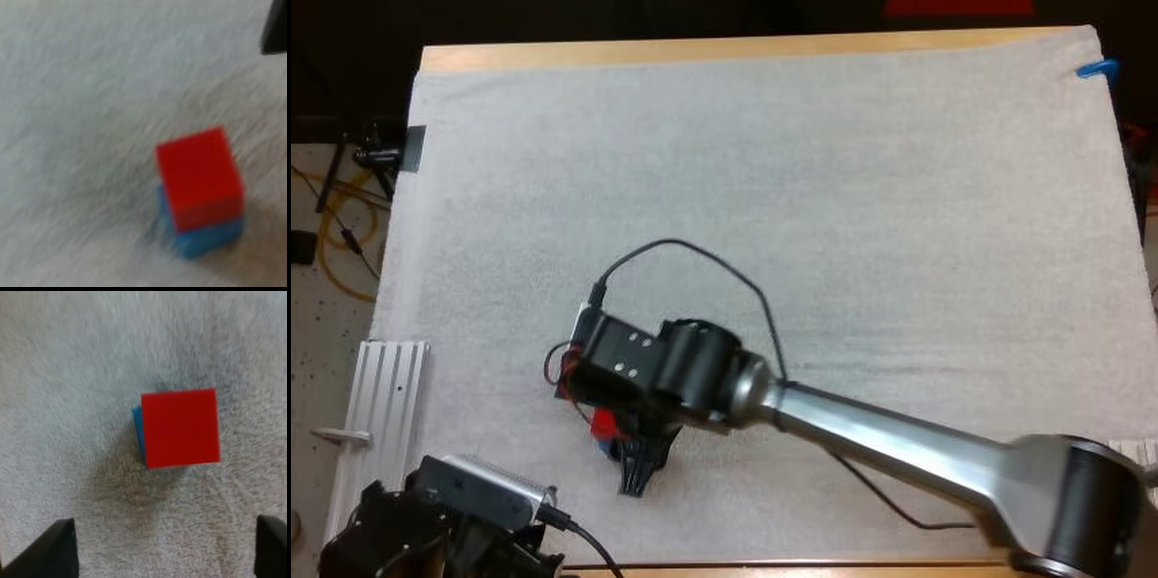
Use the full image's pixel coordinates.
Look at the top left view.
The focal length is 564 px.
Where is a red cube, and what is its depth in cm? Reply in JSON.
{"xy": [199, 178], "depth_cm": 31.3}
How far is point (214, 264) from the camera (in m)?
0.351
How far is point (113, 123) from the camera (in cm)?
40.1
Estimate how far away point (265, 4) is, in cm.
42.5
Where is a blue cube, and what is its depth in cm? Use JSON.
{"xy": [208, 233], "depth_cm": 33.6}
